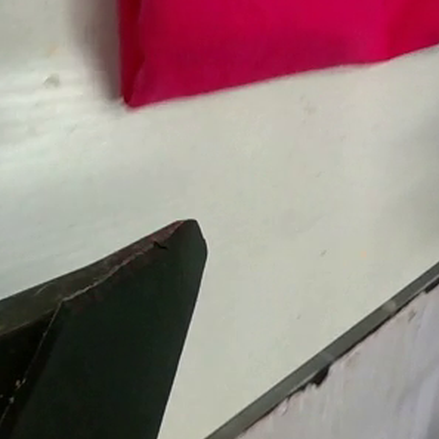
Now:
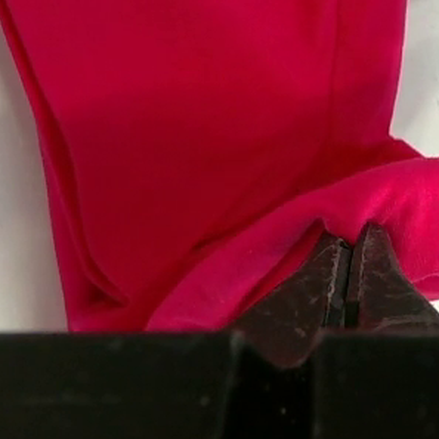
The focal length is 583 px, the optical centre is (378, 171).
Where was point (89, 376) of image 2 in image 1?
on the gripper
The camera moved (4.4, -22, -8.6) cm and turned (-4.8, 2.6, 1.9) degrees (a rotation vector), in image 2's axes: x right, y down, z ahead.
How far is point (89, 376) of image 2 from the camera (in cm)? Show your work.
Same point in image 1: it moves with the camera, so can't triangulate
Estimated depth ~ 3.3 cm
